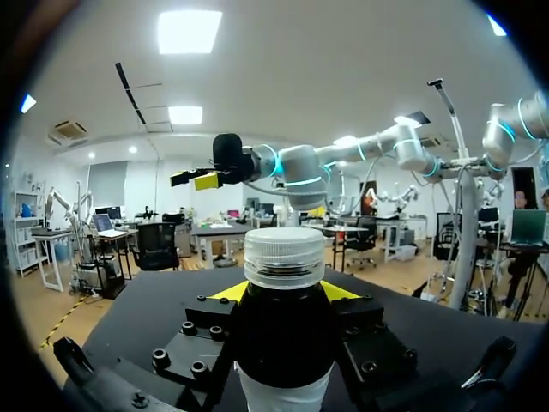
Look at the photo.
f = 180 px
Question: What's the distance from my viewpoint to the spot at [405, 235]? [m]
Answer: Looking through the camera, the spot at [405, 235] is about 3.7 meters away.

Question: The cap at [283, 256] is it farther from camera than the spot at [387, 109]?
Answer: no

Question: Camera distance of the spot at [425, 224]? [m]
Answer: The estimated depth of the spot at [425, 224] from the camera is 4.0 meters.

Question: In this photo, does the spot at [262, 88] lie less than 4 meters from the point the shot was taken from?
Answer: yes

Question: Identify whichever of the spot at [379, 251] and the spot at [298, 131] lies farther from the camera.
Answer: Between the spot at [379, 251] and the spot at [298, 131], the object deeper in the scene is the spot at [379, 251].

Question: Length of the straight line joining the cap at [283, 256] and the spot at [425, 224]? [m]
Answer: Straight-line distance, the cap at [283, 256] to the spot at [425, 224]: 5.8 meters.

